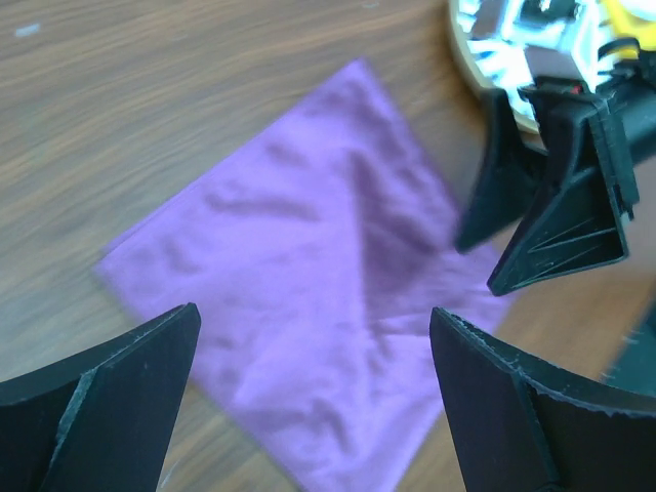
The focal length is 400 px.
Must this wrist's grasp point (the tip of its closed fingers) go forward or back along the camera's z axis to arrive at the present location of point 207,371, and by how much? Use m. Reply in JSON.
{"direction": "forward", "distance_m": 0.103}

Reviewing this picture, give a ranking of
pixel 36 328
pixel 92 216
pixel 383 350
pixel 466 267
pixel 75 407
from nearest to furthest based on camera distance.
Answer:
pixel 75 407
pixel 36 328
pixel 92 216
pixel 383 350
pixel 466 267

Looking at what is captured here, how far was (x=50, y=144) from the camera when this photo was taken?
0.784 feet

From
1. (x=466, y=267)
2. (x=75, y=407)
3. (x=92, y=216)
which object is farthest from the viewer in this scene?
(x=466, y=267)

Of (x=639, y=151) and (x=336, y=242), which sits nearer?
(x=639, y=151)

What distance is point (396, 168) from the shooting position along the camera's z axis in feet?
1.119

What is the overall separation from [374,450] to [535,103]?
10.21 inches

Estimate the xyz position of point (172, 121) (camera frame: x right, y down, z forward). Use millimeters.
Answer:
(-111, -87, 271)

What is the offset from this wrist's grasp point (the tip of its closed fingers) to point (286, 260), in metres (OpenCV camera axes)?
(-0.026, -0.016, 0.137)

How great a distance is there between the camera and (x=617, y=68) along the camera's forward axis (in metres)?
0.248

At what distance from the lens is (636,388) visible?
42.1 centimetres

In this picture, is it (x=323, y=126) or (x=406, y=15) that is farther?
(x=406, y=15)

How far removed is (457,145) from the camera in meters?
0.379

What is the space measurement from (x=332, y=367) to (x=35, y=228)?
0.205 m

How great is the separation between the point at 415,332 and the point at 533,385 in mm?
246

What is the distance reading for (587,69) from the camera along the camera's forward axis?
219 millimetres

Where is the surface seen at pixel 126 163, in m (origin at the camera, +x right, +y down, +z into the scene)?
(-0.134, -0.055, 0.255)

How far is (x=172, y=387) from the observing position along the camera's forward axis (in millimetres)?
124

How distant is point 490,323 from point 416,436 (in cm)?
12.0

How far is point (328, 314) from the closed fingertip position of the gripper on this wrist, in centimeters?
14.4

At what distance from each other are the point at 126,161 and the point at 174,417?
0.617ft

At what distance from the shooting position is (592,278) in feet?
1.405

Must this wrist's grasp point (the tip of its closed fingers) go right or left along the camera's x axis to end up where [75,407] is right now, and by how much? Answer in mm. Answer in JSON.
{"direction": "left", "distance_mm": 42}

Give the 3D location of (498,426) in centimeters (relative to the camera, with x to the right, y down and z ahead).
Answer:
(3.6, 3.9, 8.8)

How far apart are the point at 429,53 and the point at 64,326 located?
0.376m

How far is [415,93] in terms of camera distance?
368 mm

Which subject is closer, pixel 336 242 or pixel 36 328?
pixel 36 328
